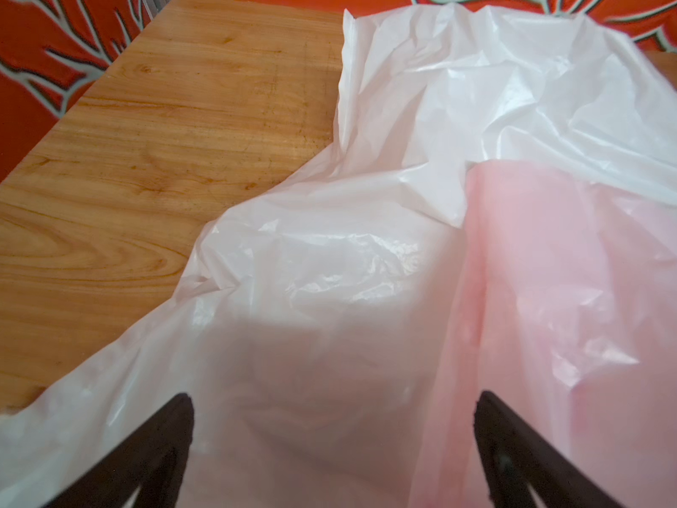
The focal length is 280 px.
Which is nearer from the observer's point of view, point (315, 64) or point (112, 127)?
point (112, 127)

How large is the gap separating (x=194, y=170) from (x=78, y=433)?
0.545 feet

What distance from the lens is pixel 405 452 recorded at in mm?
135

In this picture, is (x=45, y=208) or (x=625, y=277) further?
(x=45, y=208)

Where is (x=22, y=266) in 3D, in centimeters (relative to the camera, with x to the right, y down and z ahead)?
(-19.7, 0.7, 17.3)

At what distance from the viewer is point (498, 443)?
8.4cm

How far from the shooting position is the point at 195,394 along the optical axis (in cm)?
13.4

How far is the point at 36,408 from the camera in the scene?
9.8 cm

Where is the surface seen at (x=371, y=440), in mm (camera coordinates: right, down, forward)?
(16, 82, 137)

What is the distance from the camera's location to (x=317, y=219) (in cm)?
14.3

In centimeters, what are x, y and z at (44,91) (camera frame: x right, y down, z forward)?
(-27.1, -14.0, 25.2)

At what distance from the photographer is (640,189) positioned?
133mm

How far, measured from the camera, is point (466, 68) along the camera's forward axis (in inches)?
5.47

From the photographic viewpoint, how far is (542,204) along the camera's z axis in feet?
0.40

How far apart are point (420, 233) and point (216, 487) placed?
14.4cm

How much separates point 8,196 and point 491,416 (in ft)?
1.03

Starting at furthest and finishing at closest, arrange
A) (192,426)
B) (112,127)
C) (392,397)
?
(112,127) → (392,397) → (192,426)

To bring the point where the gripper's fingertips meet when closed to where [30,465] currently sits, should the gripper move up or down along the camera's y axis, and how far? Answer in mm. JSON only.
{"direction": "down", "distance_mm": 18}

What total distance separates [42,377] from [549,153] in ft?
0.89

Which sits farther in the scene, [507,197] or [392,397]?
[392,397]

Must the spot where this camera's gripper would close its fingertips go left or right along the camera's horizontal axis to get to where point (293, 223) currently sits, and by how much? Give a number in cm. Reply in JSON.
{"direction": "left", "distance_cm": 2.1}

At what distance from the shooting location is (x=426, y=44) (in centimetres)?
14.8

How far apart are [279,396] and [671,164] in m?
0.21

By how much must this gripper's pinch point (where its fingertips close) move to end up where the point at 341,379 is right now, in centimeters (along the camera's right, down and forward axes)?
(0.3, 1.2, 5.1)

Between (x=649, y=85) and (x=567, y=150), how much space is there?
4.5cm

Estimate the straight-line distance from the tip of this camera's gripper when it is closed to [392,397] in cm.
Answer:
6.0

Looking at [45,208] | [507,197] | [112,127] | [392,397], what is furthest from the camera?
[112,127]
